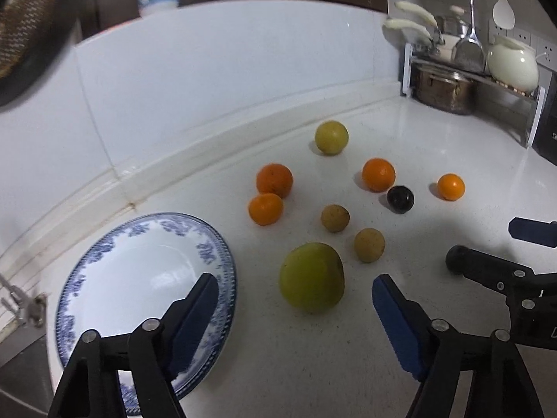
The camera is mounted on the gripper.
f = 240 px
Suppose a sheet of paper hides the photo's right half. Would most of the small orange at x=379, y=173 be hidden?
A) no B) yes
B) yes
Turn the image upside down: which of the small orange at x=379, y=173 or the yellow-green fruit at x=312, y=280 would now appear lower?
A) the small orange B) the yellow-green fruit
A) the small orange
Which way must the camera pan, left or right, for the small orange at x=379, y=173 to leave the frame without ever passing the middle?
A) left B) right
A) left
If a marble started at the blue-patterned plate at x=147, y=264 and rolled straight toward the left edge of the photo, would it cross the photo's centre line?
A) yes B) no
B) no
